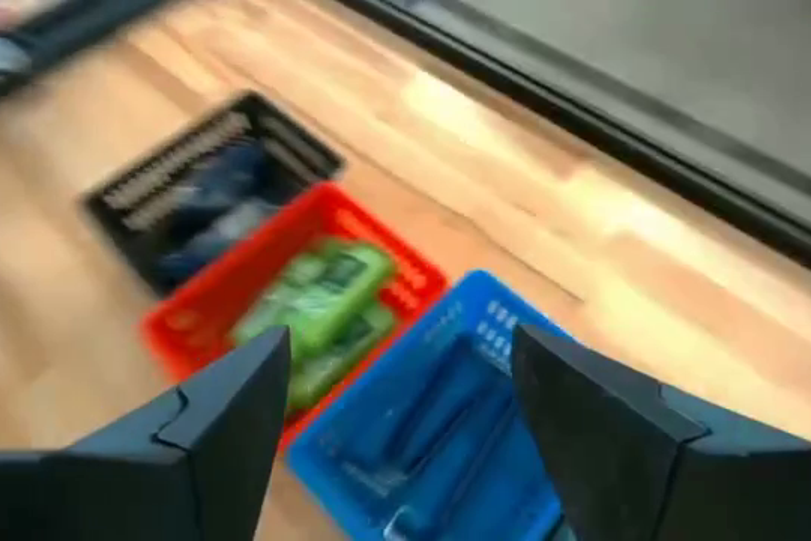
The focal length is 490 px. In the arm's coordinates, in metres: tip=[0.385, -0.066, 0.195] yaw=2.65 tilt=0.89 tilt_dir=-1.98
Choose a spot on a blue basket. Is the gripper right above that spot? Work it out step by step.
Blue basket: at (416, 460)
Going straight down, the gripper lands at: (419, 477)
Gap right in the picture ≈ -0.002 m
Gap up in the picture ≈ 0.009 m
Picture right, in the arm's axes = (cos(yaw), sin(yaw)) = (cos(2.65), sin(2.65)) = (-0.882, 0.472)
Picture up, in the arm's axes = (-sin(yaw), cos(yaw)) = (-0.472, -0.882)
Move = gap right × picture right + gap up × picture up = -0.002 × (-0.882, 0.472) + 0.009 × (-0.472, -0.882) = (-0.002, -0.009) m
Goal = tip + move = (0.385, -0.066) + (-0.002, -0.009) = (0.383, -0.075) m
Distance to move = √((-0.002)² + (-0.009)²) = 0.009 m
Lined up (within 0.02 m)? 0.009 < 0.02, so yes
